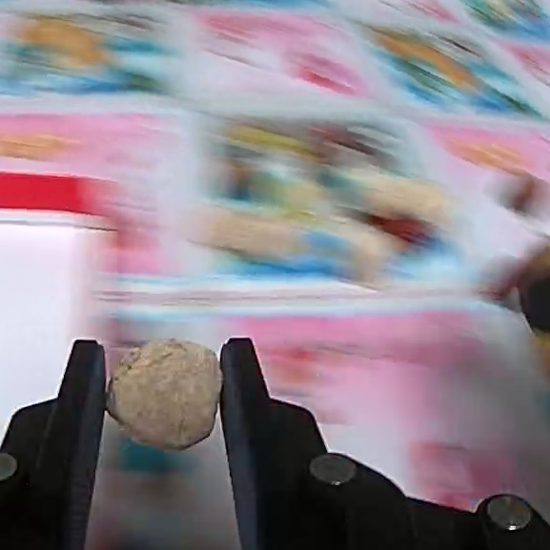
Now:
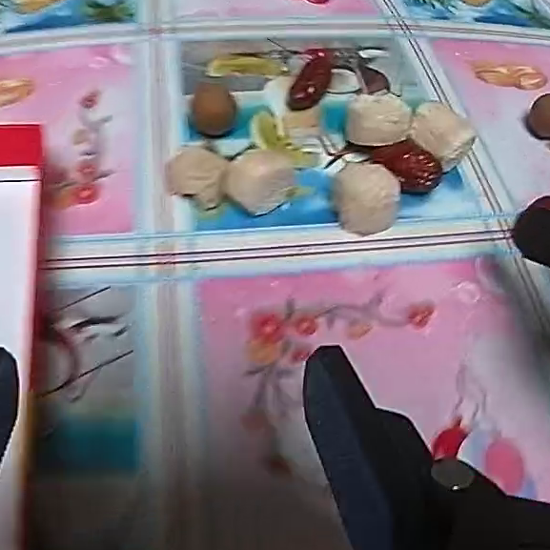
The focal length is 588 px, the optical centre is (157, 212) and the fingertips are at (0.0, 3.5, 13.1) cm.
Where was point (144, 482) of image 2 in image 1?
[170, 486]
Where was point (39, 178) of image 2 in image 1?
[87, 225]
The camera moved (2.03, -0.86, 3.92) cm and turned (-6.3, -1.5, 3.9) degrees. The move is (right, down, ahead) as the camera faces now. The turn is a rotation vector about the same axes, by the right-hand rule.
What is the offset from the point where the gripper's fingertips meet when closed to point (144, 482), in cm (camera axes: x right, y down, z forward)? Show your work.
In image 1: (170, 486)
Lens distortion: large, but it has little effect on this depth
Without the rotation = (170, 486) rotated by (6.3, 1.5, -3.9) degrees = (200, 409)
Parallax in y = 409 - 482 = -73 px
Pixels from centre = 409 - 212 = 197 px
Depth = (focal length * move down - pixels from centre * move ahead) / parallax = (588 * (-0.86) - 197 * 3.92) / (-73) = (-505.68 - 772.24) / (-73) = -1277.92 / (-73) = 17.5 cm
Right of the camera ~ -0.4 cm
Down from the camera ~ 8.7 cm
From the fingertips = (right, down, depth) - fingertips = (-0.4, 8.7, 17.5) - (0.0, 3.5, 13.1) = (-0.4, 5.2, 4.4) cm
Between the fingers? no
